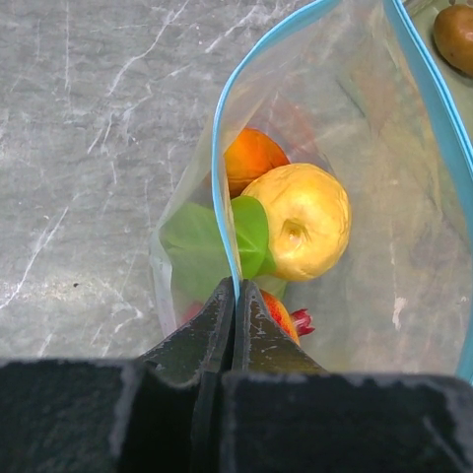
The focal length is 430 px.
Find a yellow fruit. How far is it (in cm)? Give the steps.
Position in the image: (302, 196)
Endpoints: (283, 165), (325, 271)
Apparent span = sqrt((325 - 283)**2 + (271 - 165)**2) = 114 px
True span ~ 6.6 cm
Distance from the camera = focal length * true span / apparent span = 430 * 6.6 / 114 = 24.9 cm
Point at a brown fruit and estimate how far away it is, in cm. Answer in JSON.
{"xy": [470, 36], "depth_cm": 45.4}
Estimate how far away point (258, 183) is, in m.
0.245
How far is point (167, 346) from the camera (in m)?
0.088
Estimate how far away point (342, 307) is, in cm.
39.9
